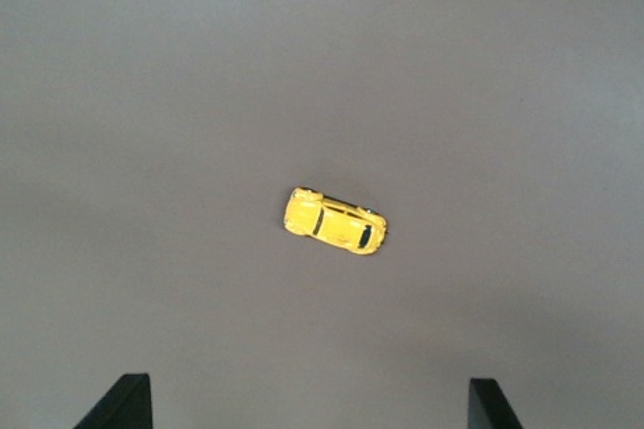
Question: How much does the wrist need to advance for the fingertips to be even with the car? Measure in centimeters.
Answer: Approximately 38.7 cm

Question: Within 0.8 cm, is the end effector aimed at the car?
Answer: No

